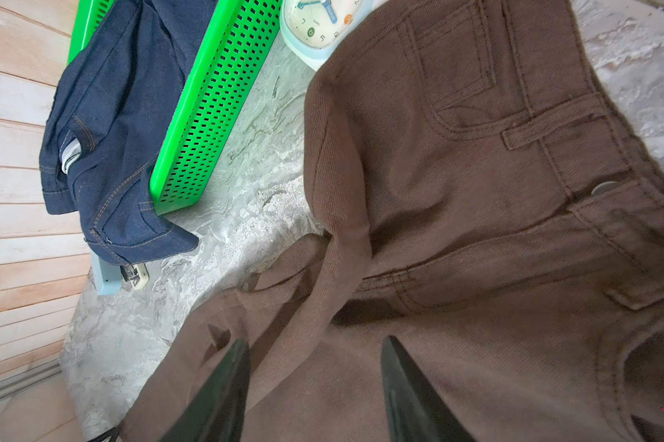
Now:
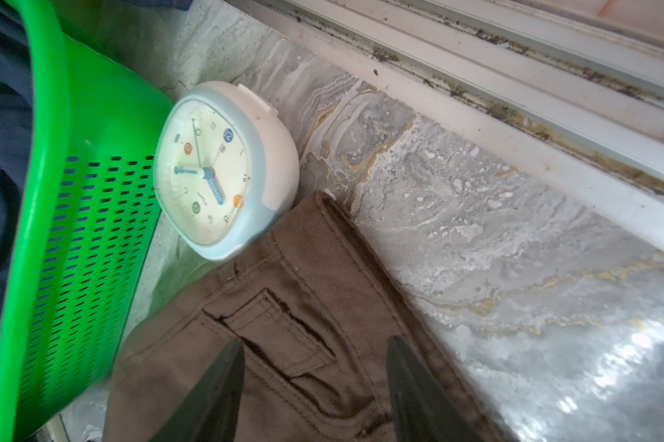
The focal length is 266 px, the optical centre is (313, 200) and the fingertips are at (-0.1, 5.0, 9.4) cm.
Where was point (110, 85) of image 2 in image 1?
out of view
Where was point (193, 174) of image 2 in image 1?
[313, 5]
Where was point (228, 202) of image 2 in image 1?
[340, 21]
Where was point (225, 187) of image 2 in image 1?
[338, 11]
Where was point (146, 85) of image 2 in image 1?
out of view
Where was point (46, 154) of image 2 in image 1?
out of view
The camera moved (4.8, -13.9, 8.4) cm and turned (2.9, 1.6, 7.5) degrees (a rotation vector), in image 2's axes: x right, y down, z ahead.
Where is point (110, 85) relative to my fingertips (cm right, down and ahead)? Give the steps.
In image 1: out of view, so can't triangulate
Depth by eye ≈ 16.3 cm
Right of the camera ≈ -12.4 cm
Down from the camera ≈ -6.6 cm
From the fingertips = (right, down, depth) − fingertips = (-12.4, -6.6, 16.3) − (-0.1, 5.0, 9.4) = (-12.3, -11.6, 6.9) cm
Would the fingertips close on that exact spot? no
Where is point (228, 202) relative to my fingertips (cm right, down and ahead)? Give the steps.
In image 1: (340, 21)
Lens distortion: small, but non-square pixels can throw off triangulation
Depth by eye ≈ 15.7 cm
Right of the camera = (x − centre x) × depth / focal length = (228 − 313) × 15.7 / 266 = -5.0 cm
Down from the camera = (y − centre y) × depth / focal length = (202 − 200) × 15.7 / 266 = 0.1 cm
From the fingertips = (right, down, depth) − fingertips = (-5.0, 0.1, 15.7) − (-0.1, 5.0, 9.4) = (-4.9, -4.9, 6.3) cm
Would the fingertips close on that exact spot? no
